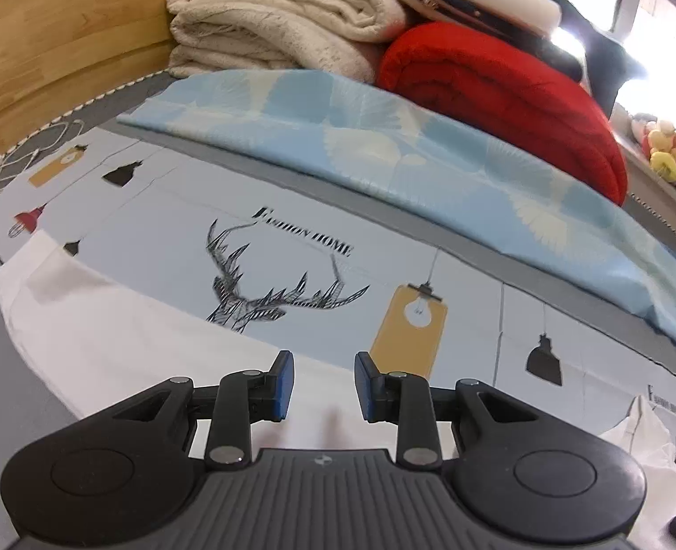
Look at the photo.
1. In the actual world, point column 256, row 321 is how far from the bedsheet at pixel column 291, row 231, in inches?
5.0 in
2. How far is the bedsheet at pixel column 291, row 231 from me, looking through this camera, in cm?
37.4 cm
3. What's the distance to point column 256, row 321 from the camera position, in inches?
11.4 in
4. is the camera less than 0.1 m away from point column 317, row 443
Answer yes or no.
no
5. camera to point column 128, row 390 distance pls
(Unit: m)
0.220 m
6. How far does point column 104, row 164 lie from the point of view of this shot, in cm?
41.3 cm
